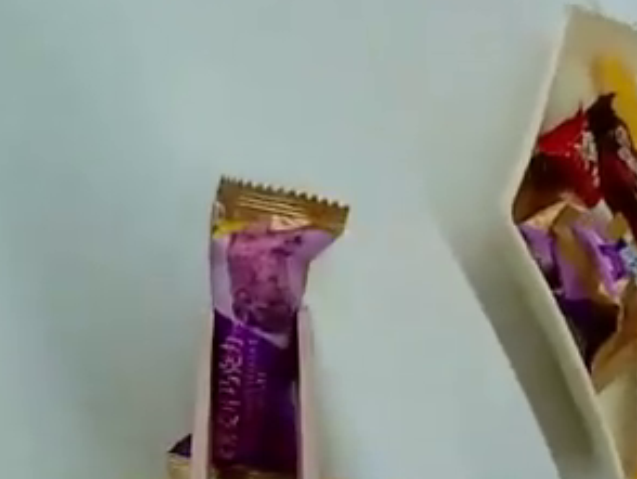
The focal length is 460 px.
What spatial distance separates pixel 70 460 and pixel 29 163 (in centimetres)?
10.8

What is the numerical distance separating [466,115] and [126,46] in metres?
0.136

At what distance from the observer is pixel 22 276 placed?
0.133m

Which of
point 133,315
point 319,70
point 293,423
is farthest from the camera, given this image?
point 319,70

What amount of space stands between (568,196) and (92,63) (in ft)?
0.589

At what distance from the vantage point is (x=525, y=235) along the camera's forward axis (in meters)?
0.127

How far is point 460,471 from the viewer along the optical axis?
132mm

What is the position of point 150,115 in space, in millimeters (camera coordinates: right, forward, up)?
(-59, 153, 46)

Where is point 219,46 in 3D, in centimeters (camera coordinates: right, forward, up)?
(-3.6, 16.4, 7.6)

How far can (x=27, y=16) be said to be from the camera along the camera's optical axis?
0.162 metres

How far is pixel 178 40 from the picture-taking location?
163mm

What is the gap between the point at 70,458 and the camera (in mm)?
119

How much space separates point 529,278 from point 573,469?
0.263ft

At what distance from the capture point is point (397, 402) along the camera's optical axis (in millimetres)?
136

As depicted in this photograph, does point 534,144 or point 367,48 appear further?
point 367,48

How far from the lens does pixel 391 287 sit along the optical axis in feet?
0.479

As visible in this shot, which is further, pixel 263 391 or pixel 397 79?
pixel 397 79

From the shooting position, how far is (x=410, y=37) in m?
0.175

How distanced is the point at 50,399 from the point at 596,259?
7.01 inches

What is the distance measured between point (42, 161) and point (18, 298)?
5.1 centimetres

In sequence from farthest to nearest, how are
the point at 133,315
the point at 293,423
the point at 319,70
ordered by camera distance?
the point at 319,70 > the point at 133,315 > the point at 293,423

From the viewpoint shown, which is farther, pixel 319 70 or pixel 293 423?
pixel 319 70

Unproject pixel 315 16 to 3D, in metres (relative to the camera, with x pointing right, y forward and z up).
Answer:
(0.001, 0.172, 0.092)
